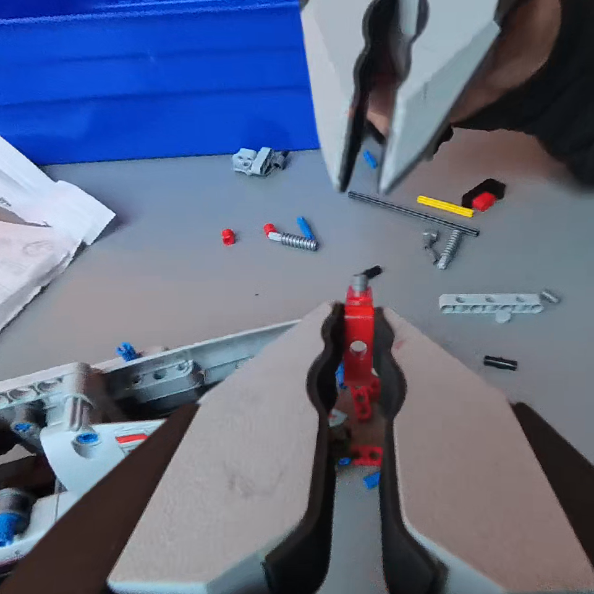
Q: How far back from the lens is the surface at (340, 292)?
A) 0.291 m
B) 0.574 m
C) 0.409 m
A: A)
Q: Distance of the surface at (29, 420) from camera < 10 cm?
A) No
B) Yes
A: A)
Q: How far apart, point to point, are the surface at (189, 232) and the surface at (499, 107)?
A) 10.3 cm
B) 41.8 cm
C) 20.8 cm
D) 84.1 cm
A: C)
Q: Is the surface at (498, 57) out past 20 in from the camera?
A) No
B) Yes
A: A)
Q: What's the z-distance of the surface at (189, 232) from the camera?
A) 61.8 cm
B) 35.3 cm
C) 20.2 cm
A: B)
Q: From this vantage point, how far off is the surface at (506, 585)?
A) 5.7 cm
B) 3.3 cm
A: A)
